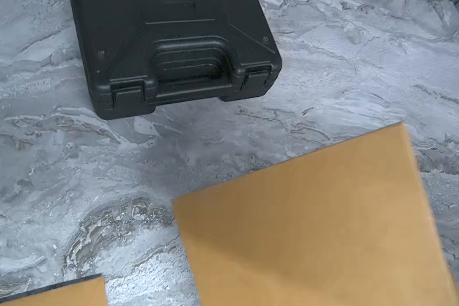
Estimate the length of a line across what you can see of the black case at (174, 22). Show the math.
True size ≈ 22.6 cm
Edges: (78, 37), (261, 9)
Apparent size = √((261 − 78)² + (37 − 9)²) = 185 px
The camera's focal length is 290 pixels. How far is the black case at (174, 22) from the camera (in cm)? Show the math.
Distance = focal length × true size / apparent size = 290 × 22.6 / 185 = 35.4 cm
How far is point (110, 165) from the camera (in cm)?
33.2
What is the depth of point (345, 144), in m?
0.160
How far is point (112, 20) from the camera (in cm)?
31.3
